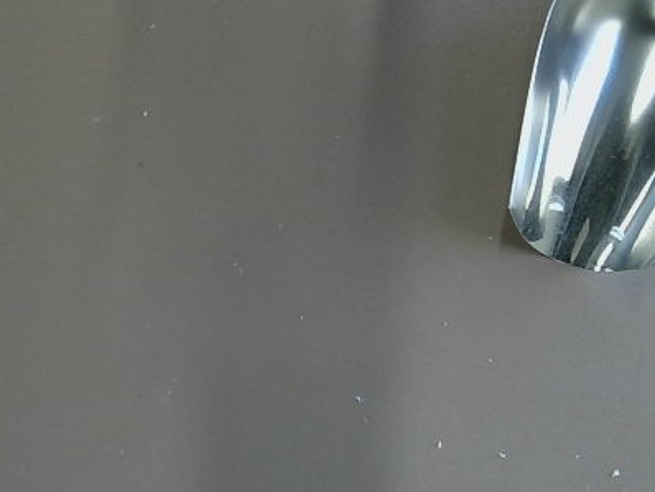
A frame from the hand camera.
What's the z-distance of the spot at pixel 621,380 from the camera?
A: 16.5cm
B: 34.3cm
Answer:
B
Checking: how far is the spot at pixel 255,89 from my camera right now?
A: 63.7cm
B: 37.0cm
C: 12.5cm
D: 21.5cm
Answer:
B
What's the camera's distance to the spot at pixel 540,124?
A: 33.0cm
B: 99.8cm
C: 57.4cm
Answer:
A
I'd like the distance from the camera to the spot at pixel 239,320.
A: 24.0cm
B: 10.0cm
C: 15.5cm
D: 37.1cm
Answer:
D
